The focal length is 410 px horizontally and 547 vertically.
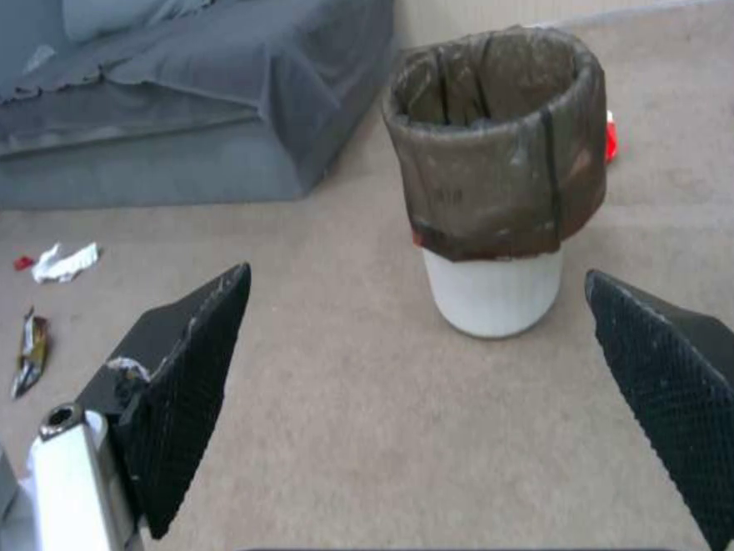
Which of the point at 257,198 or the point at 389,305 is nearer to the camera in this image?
the point at 389,305

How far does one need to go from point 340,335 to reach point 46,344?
28.30 inches

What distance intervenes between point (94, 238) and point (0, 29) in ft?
2.680

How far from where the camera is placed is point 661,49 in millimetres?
1016

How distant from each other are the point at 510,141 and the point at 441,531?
318 mm

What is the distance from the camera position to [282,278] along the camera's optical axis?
83.2cm

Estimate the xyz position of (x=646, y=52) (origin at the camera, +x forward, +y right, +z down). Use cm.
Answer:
(103.0, 71.5, -42.7)

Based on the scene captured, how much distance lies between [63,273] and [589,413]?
1.260 m

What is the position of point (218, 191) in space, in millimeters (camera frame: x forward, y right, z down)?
(1108, -398, -169)

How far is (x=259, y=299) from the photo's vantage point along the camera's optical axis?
808 millimetres

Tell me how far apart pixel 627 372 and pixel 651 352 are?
11 millimetres

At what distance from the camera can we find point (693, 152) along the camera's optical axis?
28.80 inches

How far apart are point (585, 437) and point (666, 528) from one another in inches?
3.78

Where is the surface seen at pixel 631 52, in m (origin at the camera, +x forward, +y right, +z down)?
(1.053, 0.689, -0.437)

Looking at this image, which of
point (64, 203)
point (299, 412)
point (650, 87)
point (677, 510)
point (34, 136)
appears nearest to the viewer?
point (677, 510)

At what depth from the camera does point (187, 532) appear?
1.717 ft

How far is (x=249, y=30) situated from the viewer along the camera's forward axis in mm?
902

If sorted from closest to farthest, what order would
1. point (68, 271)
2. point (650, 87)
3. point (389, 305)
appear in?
point (389, 305), point (650, 87), point (68, 271)

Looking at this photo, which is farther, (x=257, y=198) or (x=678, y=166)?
(x=257, y=198)

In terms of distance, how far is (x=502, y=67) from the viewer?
601 mm

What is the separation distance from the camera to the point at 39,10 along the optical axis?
1.594 meters

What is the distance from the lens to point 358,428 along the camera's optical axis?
0.554m

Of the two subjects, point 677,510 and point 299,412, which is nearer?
point 677,510
